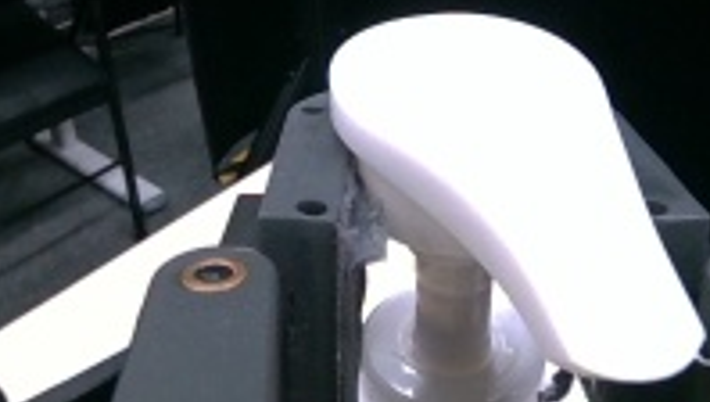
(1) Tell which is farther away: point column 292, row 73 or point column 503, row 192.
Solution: Point column 292, row 73.
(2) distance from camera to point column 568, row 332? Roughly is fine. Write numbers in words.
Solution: Seven centimetres.
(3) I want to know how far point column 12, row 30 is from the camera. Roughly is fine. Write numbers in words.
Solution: One hundred forty-three centimetres.
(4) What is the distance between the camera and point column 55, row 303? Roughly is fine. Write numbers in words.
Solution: Fifty-seven centimetres.
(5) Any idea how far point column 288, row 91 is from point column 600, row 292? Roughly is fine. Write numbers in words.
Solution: One hundred fifty-nine centimetres.
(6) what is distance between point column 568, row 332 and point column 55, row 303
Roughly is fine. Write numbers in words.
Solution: Fifty-five centimetres.
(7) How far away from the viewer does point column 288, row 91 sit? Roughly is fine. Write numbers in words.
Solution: One hundred sixty-three centimetres.
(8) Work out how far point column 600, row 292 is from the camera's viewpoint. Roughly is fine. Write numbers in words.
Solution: Seven centimetres.
